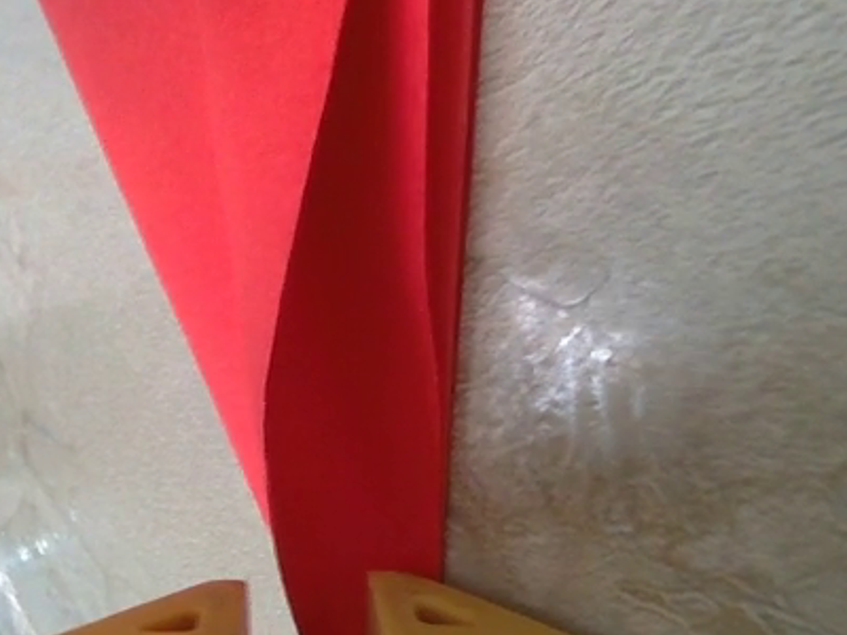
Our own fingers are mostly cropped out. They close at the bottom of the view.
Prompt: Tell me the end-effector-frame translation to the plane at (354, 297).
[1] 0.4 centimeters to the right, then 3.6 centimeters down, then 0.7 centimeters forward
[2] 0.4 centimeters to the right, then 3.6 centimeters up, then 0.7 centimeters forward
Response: [2]

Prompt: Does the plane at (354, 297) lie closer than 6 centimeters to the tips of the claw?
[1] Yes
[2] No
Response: [1]

